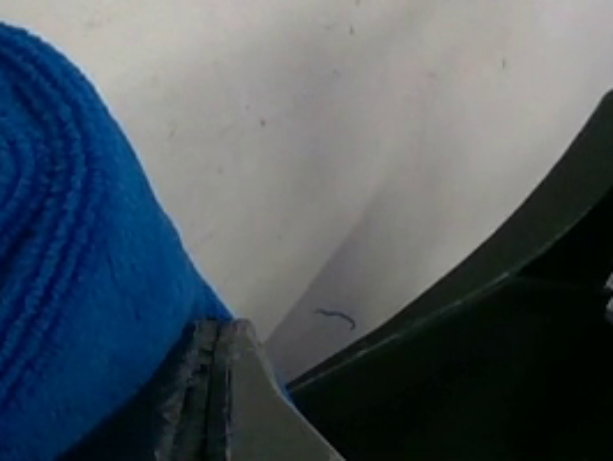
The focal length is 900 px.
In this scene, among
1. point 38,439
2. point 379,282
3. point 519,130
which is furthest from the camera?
point 519,130

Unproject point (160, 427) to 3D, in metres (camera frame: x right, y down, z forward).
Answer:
(-0.016, 0.021, 0.097)

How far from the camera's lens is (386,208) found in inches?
10.63

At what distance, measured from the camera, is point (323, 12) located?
0.745 ft

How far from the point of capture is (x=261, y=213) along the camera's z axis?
0.708 feet

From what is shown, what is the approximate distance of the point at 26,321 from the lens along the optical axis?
0.09 metres

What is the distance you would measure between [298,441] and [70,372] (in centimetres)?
2.6

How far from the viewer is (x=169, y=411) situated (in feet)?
0.33

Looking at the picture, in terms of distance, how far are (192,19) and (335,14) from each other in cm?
5.7

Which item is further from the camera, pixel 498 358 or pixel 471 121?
pixel 471 121

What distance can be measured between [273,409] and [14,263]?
33 millimetres

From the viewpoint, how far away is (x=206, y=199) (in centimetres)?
19.8

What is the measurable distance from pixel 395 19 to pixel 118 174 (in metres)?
0.17

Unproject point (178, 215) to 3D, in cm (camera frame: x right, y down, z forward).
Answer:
(-2.7, -0.3, 19.1)

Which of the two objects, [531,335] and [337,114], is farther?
[337,114]

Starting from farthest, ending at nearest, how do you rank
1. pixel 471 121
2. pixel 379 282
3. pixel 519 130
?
pixel 519 130
pixel 471 121
pixel 379 282

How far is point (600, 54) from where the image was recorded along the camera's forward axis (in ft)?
1.44

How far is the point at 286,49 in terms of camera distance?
215 mm

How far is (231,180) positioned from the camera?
0.20m

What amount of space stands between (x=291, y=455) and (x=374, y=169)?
0.580 feet

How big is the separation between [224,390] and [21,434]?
0.087 feet

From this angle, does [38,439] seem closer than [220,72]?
Yes

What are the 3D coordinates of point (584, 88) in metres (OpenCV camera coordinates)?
(0.130, -0.067, 0.422)
